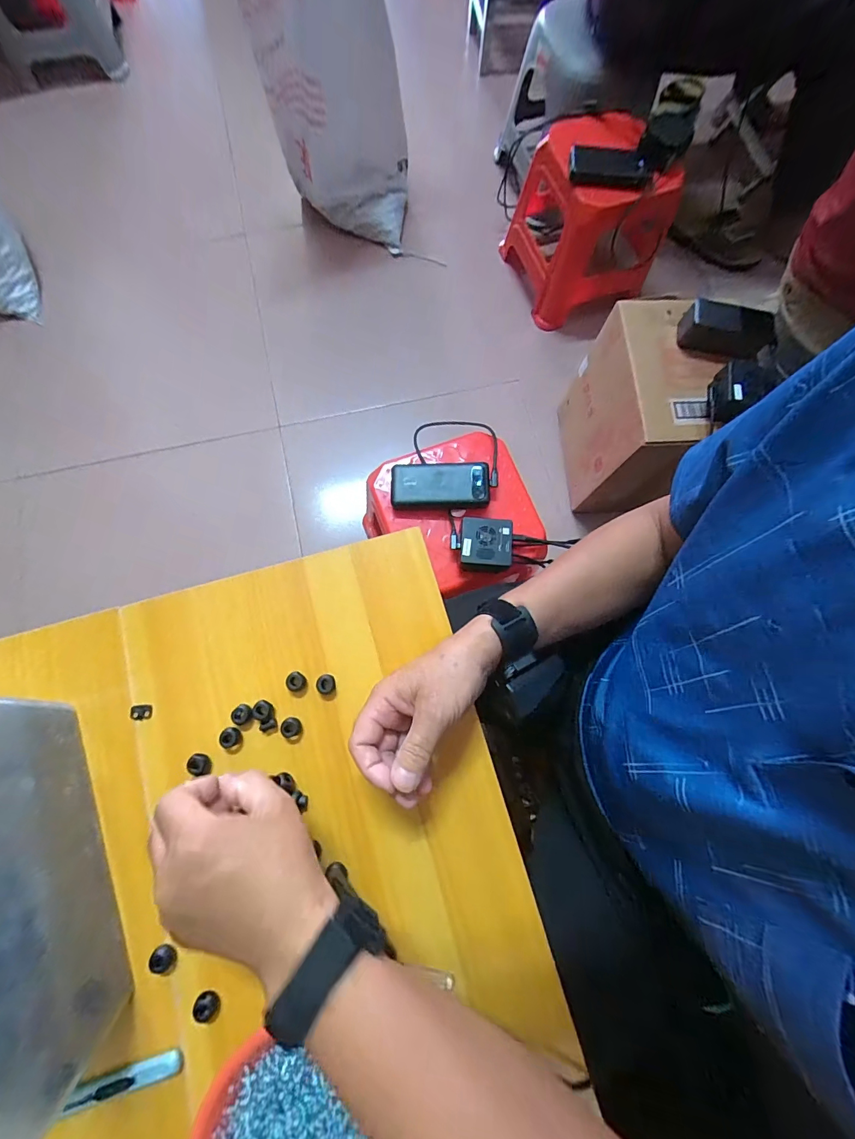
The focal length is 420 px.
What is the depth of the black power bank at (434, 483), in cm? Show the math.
Opposite edges: (390, 487), (490, 486)
Actual size ≈ 16.1 cm
Size in pixels = √((490 - 390)² + (487 - 486)²) = 100 px
Depth = focal length × actual size / size in pixels = 420 × 16.1 / 100 = 67.6 cm
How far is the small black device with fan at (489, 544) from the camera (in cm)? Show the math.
Opposite edges: (486, 518), (486, 572)
Actual size ≈ 8.3 cm
Size in pixels = 572 - 518 = 54 px
Depth = focal length × actual size / size in pixels = 420 × 8.3 / 54 = 64.6 cm
